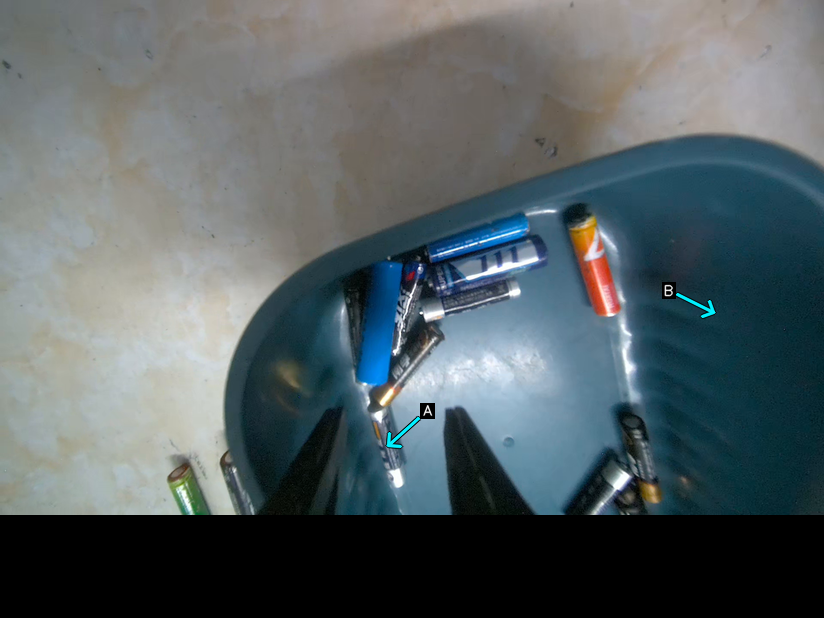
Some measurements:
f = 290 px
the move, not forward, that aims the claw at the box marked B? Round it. Right 10 centimetres; up 3 centimetres
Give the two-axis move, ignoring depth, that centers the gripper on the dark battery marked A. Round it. Left 1 centimetre; down 5 centimetres
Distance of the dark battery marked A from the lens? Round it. 14 centimetres
